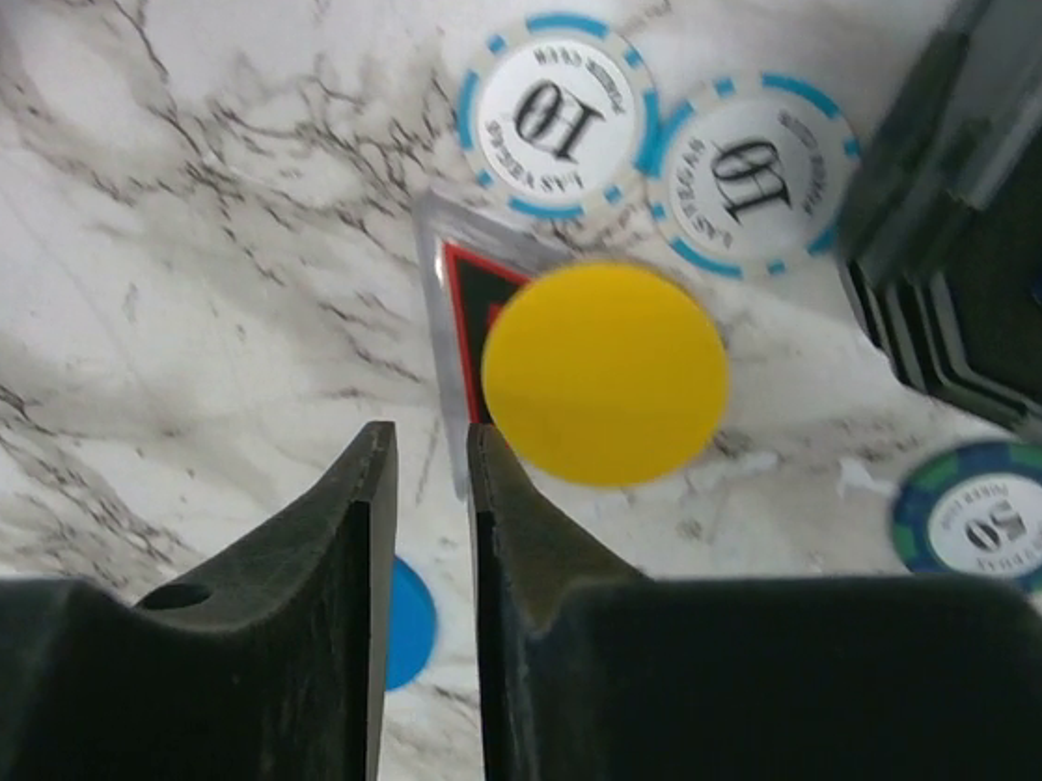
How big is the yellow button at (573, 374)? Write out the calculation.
Actual size ≈ 5.0 cm
Edges: (481, 374), (727, 374)
Size in pixels = 727 - 481 = 246 px
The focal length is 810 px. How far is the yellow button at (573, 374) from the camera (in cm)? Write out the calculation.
Depth = focal length * actual size / size in pixels = 810 * 5.0 / 246 = 16.5 cm
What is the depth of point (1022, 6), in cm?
11.1
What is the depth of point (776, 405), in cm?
17.7
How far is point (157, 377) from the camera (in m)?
0.207
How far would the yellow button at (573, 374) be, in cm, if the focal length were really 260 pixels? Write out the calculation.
Depth = focal length * actual size / size in pixels = 260 * 5.0 / 246 = 5.3 cm
